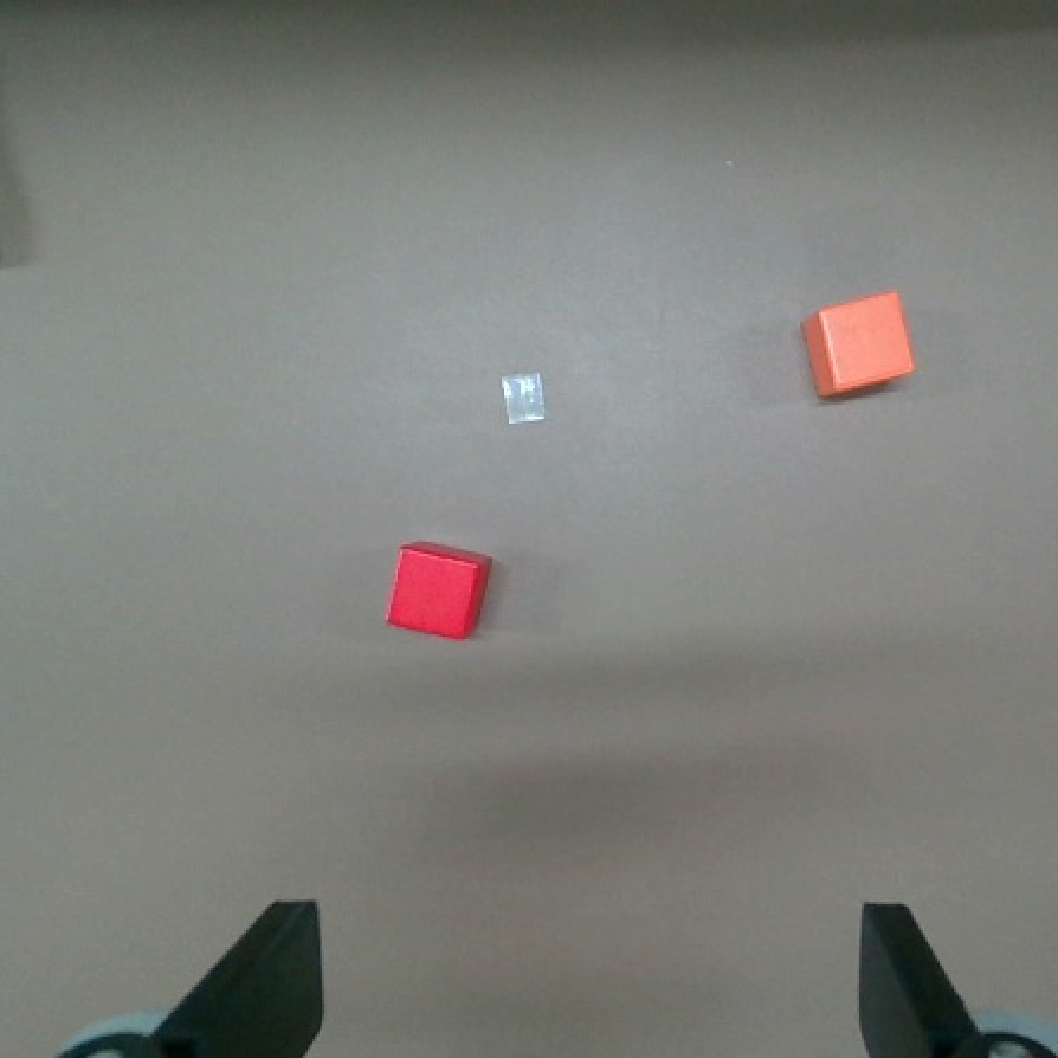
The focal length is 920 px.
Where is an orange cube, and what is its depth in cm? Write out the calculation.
Position in the image: (860, 346)
Edge pixels: (847, 302), (868, 387)
Size in pixels = sqrt((868 - 847)**2 + (387 - 302)**2) = 88 px
True size ~ 5.1 cm
Depth = focal length * true size / size in pixels = 920 * 5.1 / 88 = 53.3 cm
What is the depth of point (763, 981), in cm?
63.6
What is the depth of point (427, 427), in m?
0.589
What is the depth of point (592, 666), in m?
0.609
